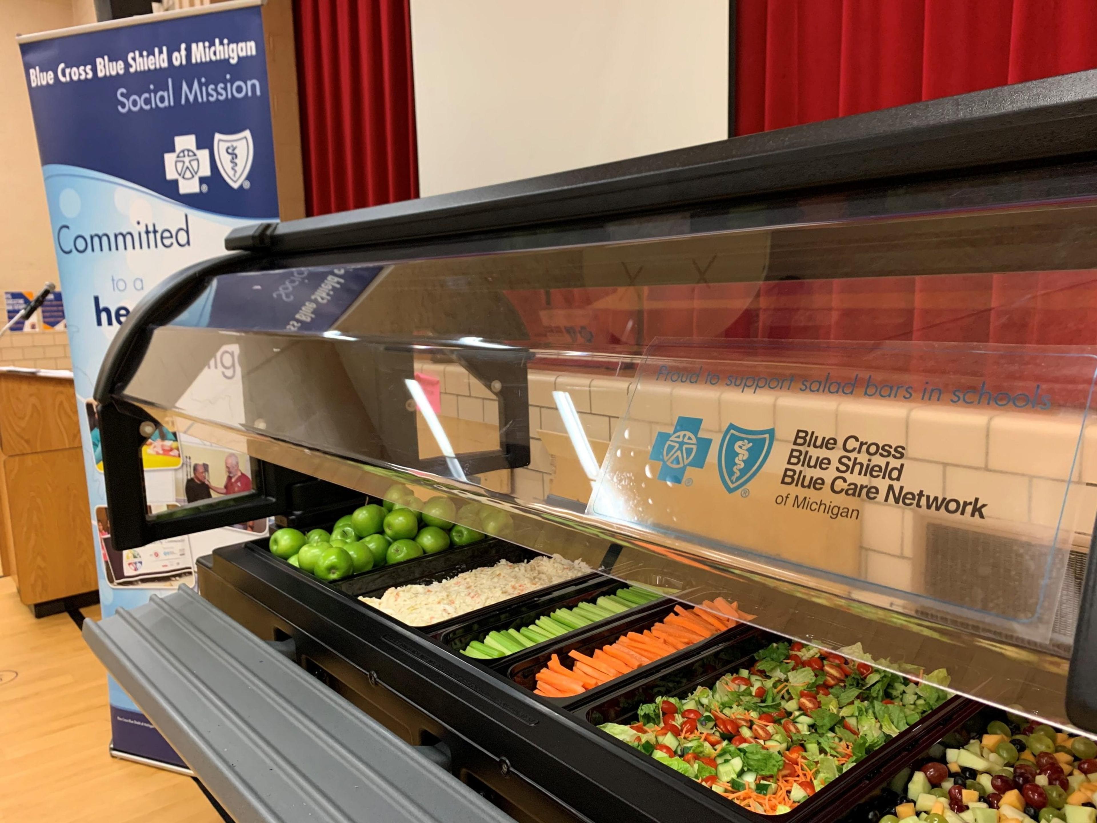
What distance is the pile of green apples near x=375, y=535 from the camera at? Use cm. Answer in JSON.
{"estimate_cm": 201.0}
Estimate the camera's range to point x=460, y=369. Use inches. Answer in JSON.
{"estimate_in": 53.6}
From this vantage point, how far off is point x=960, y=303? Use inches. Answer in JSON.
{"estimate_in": 40.5}
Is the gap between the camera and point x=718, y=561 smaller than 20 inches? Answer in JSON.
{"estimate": false}
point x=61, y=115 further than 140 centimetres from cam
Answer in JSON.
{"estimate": true}
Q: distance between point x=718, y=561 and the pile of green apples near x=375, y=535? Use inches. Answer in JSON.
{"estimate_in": 44.3}
